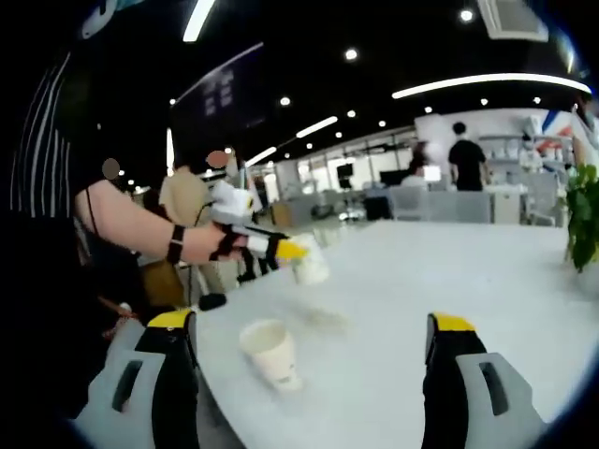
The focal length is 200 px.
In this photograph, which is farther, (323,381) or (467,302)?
(467,302)

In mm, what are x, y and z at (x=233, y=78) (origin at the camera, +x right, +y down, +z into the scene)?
(-279, -545, 530)

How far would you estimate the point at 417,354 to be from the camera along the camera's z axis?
0.818 ft

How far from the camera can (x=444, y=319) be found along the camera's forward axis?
80mm

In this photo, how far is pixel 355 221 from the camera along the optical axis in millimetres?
4881

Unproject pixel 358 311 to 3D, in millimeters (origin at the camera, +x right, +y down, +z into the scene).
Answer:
(113, 193, 423)

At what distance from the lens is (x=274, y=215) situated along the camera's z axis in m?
5.516

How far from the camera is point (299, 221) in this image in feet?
17.998

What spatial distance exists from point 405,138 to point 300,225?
3.900 m

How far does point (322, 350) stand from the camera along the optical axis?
1.054 feet

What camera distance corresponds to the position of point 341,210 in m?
5.698

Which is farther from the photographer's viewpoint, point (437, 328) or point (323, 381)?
point (323, 381)

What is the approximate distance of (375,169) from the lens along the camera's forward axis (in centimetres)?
545.0

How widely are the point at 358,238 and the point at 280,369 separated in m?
0.842

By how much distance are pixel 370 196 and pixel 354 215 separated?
0.780 m

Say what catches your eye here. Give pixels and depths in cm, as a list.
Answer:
- table (449, 271): 47.3 cm

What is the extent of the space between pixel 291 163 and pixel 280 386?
18.394 ft

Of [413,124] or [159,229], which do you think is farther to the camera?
[413,124]
